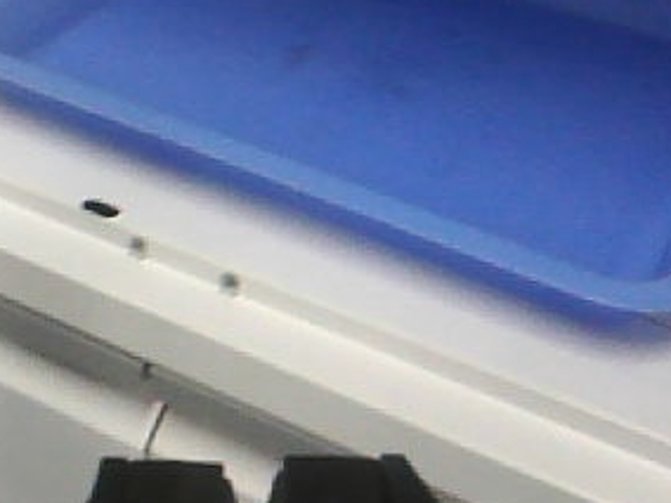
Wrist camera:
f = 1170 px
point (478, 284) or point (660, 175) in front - point (478, 284)
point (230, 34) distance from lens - 21 inches
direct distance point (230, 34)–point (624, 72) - 7 inches
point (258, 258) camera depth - 16 inches
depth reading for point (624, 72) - 21 inches
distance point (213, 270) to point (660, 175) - 7 inches
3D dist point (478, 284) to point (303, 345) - 3 inches
